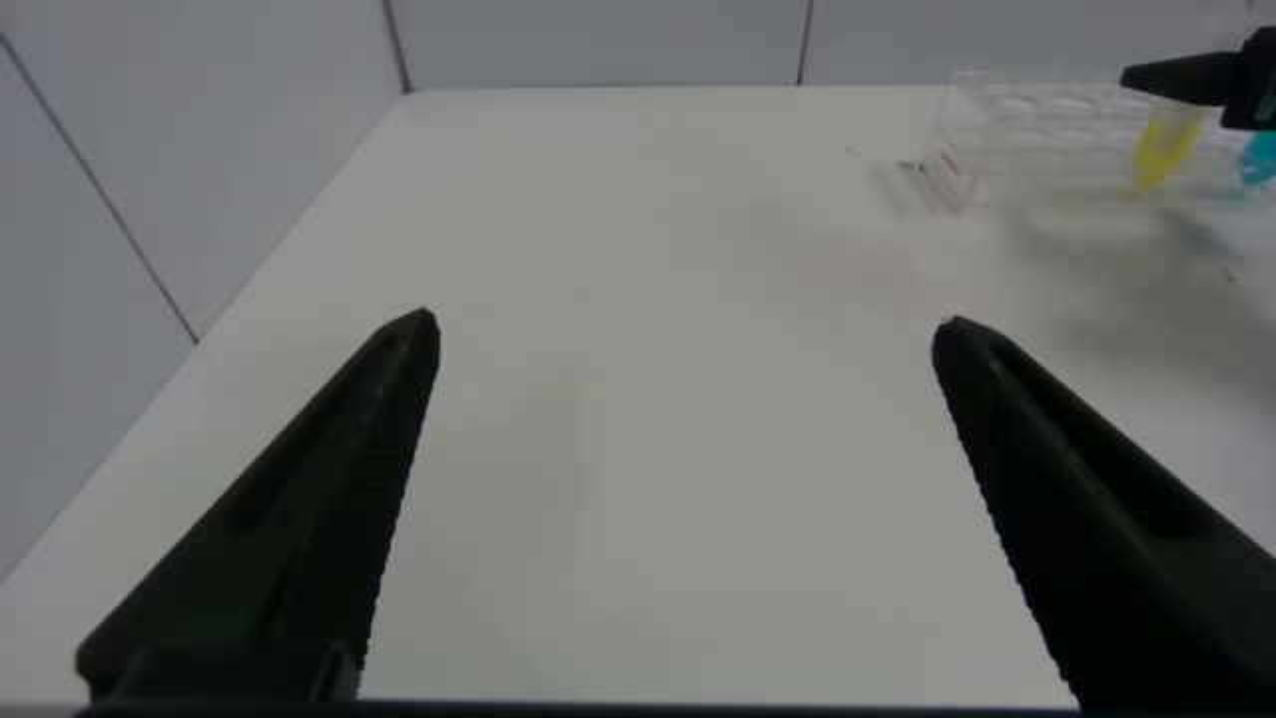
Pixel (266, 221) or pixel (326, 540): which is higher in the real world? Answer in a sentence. It's pixel (326, 540).
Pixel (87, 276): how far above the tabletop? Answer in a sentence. It's 2.8 inches up.
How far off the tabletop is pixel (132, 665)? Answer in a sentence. Its height is 7.1 inches.
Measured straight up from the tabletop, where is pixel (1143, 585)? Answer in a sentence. It's 6.9 inches up.
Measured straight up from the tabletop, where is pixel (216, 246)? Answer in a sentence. Its height is 1.4 inches.
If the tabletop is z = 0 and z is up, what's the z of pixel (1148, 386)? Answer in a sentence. It's 0.0 inches up.
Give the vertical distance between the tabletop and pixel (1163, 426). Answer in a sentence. Its height is 0.0 inches.
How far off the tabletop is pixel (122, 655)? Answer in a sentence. Its height is 7.1 inches.
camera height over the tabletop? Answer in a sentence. The camera is at 9.4 inches.
